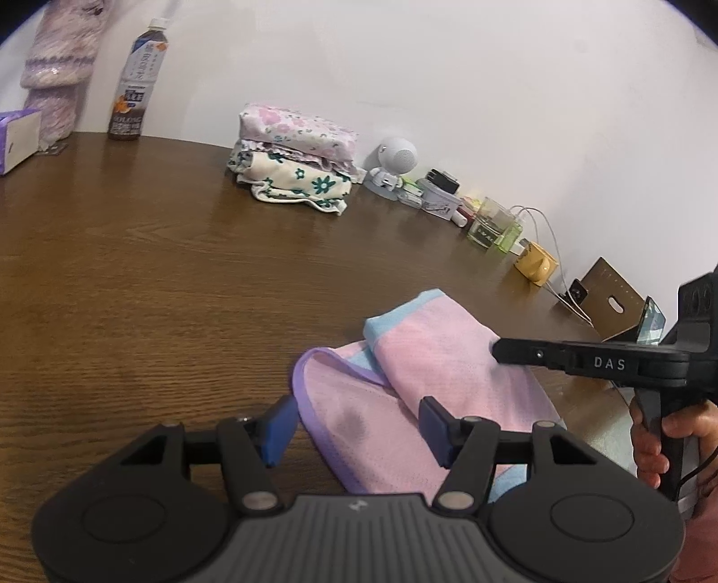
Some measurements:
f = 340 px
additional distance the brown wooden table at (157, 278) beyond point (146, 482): 157 millimetres.
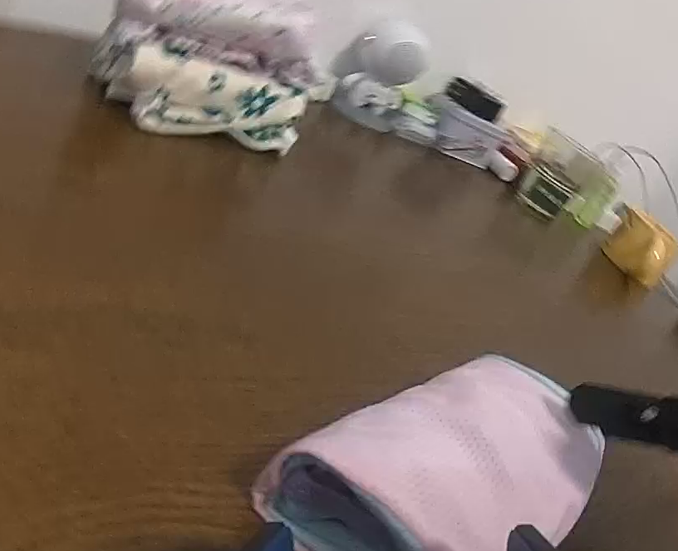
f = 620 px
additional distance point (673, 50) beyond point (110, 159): 577 millimetres.
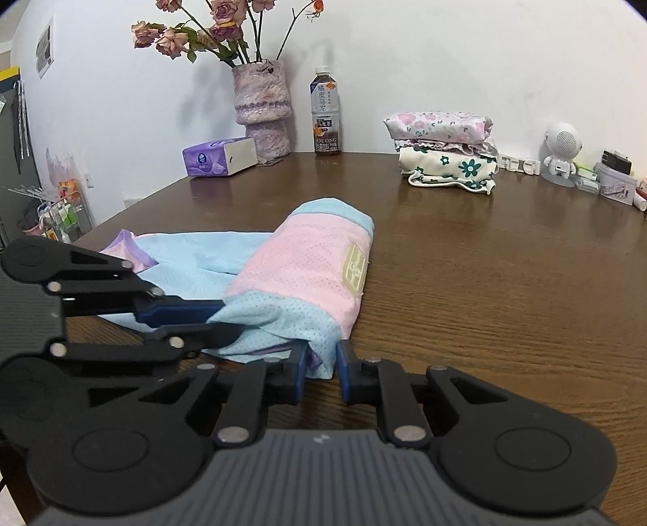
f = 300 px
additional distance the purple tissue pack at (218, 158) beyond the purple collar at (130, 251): 224 millimetres.
